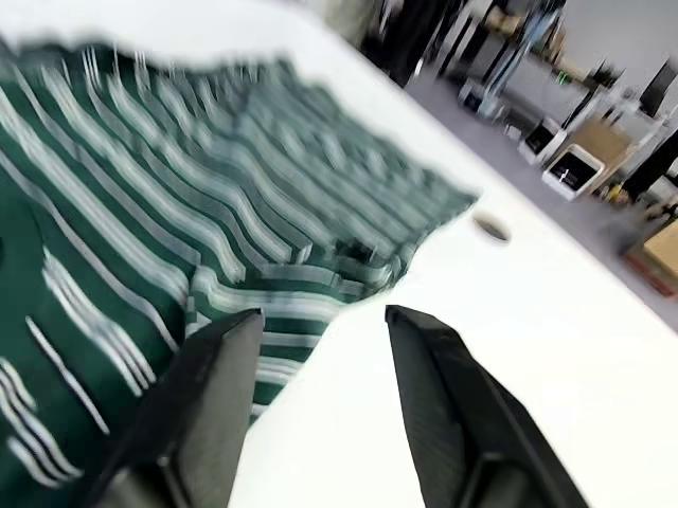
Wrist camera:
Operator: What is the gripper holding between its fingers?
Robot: Nothing, it's open and empty.
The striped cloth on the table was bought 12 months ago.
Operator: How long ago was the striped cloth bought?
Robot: 12 months ago
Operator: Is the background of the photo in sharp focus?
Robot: The background is blurry and lacks fine detail.
Operator: How far off is the spot at pixel <61, 379> from the shirt located at <139, 212>? Give it in cm. A rough figure will do.
Robot: 11
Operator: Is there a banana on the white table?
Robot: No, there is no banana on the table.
